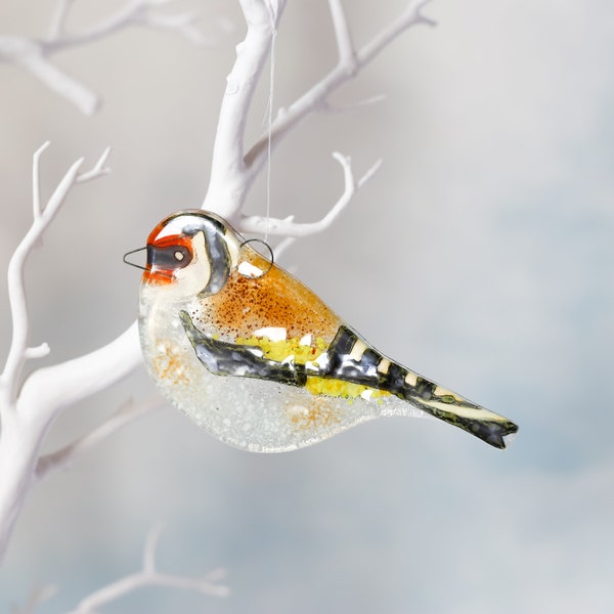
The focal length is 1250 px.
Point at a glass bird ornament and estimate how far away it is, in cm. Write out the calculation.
Pixel: (268, 348)
Opposite edges: (142, 280), (505, 446)
Apparent size = √((505 − 142)² + (446 − 280)²) = 399 px
Real size ≈ 12.5 cm
Depth = focal length × real size ÷ apparent size = 1250 × 12.5 ÷ 399 = 39.2 cm
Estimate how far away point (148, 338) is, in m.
0.395
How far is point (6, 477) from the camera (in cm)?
51.6
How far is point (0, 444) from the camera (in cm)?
51.6
